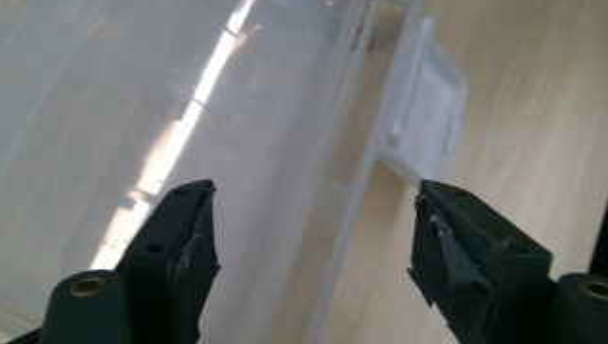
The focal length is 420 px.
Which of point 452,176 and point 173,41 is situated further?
point 173,41

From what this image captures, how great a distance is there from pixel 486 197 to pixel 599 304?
20.9 centimetres

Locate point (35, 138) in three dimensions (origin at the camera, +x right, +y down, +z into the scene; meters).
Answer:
(-0.211, -0.026, 0.311)

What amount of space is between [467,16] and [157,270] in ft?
1.047

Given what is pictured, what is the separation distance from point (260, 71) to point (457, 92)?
0.493 ft

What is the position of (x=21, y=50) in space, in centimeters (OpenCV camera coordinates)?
(-24.7, -10.6, 34.9)

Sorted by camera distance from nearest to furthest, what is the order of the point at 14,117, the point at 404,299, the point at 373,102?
1. the point at 404,299
2. the point at 373,102
3. the point at 14,117

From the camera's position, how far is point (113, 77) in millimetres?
328

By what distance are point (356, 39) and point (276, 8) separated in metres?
0.074

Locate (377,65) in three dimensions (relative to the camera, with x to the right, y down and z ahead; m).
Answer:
(0.053, -0.077, 0.310)

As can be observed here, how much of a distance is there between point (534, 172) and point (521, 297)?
22.2 cm

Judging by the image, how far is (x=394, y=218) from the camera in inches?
10.39

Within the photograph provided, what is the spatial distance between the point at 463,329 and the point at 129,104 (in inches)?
11.82

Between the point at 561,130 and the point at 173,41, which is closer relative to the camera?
the point at 561,130

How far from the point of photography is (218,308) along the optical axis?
0.250 metres

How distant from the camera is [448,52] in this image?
30.9cm

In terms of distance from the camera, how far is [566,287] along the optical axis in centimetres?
7.1

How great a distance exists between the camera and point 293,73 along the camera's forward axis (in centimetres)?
31.5

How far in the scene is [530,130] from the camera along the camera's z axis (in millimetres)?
280

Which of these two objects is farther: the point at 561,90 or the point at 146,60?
the point at 146,60

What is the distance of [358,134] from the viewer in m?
0.290

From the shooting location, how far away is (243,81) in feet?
1.040

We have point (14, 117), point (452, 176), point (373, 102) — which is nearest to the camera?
point (452, 176)
